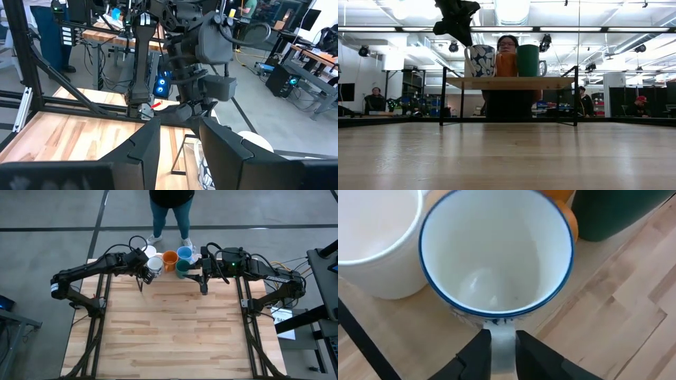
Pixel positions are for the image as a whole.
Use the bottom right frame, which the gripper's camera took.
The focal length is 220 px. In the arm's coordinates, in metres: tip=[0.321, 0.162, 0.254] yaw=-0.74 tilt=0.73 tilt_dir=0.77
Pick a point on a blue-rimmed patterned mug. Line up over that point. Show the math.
Blue-rimmed patterned mug: at (496, 250)
Where the gripper would land: (503, 339)
Gap right in the picture ≈ 0.002 m
Gap up in the picture ≈ 0.069 m
Picture right, in the arm's axes = (cos(yaw), sin(yaw)) = (cos(-0.74), sin(-0.74)) = (0.738, -0.674)
Picture up, in the arm's axes = (-sin(yaw), cos(yaw)) = (0.674, 0.738)
Move = gap right × picture right + gap up × picture up = 0.002 × (0.738, -0.674) + 0.069 × (0.674, 0.738) = (0.048, 0.050) m
New position = tip + move = (0.321, 0.162) + (0.048, 0.050) = (0.369, 0.212) m
Distance to move = √(0.048² + 0.050²) = 0.069 m
Lined up already (within 0.02 m)? 0.069 ≥ 0.02, so no
